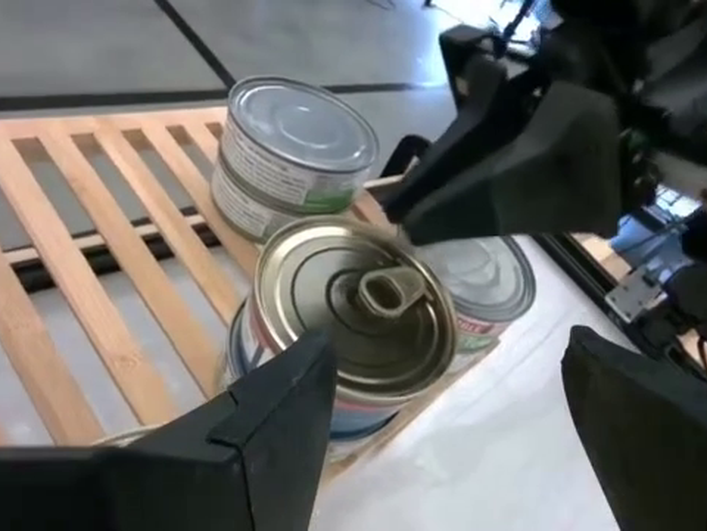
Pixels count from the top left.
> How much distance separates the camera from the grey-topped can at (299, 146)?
About 255 millimetres
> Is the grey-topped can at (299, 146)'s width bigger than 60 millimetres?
Yes
